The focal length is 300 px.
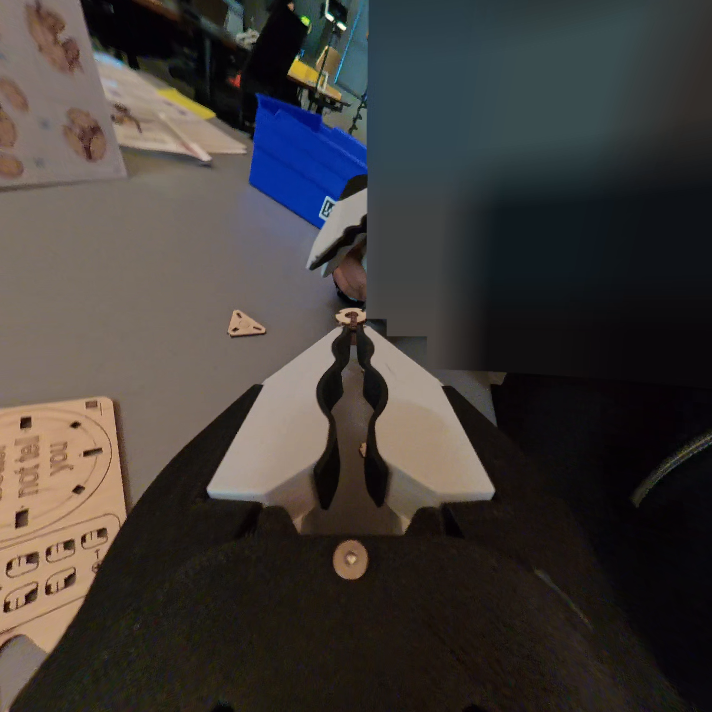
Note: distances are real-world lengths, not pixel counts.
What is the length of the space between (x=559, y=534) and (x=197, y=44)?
289.2 centimetres

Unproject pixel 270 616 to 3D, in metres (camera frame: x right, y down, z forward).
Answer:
(-0.013, 0.038, 0.044)

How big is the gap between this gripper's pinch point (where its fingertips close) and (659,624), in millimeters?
221

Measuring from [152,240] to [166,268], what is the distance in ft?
0.124

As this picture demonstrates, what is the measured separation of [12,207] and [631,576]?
0.460 m

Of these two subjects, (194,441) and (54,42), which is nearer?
(194,441)

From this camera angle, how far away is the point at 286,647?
41 millimetres

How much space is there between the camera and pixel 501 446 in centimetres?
7.5

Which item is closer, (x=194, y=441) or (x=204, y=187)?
(x=194, y=441)

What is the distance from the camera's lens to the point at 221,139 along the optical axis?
50.5 cm

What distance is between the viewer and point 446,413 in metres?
0.084

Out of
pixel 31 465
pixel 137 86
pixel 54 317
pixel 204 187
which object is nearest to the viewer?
pixel 31 465

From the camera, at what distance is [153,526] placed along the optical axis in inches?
2.29

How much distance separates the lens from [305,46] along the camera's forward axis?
417.1 centimetres

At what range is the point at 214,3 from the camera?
4.791m

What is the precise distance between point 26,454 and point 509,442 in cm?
17.9

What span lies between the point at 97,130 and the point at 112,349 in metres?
0.231

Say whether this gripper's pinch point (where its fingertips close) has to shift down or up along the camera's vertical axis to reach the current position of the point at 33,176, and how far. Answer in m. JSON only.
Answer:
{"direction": "up", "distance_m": 0.121}

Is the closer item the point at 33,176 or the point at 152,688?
the point at 152,688

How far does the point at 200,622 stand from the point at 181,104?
0.755m

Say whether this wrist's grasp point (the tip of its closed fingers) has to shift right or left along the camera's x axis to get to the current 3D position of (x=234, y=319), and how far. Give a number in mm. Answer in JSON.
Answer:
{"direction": "left", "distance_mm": 93}

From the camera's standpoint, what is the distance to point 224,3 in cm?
490.9

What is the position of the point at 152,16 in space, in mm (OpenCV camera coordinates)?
(-1142, -1905, 1676)

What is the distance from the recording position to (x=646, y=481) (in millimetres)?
187

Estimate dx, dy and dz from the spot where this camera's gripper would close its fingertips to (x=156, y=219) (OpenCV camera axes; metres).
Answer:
(-0.182, -0.110, 0.120)

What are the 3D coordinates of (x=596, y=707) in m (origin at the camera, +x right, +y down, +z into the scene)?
(0.030, 0.043, 0.037)

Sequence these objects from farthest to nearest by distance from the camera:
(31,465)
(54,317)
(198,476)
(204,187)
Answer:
(204,187) → (54,317) → (31,465) → (198,476)
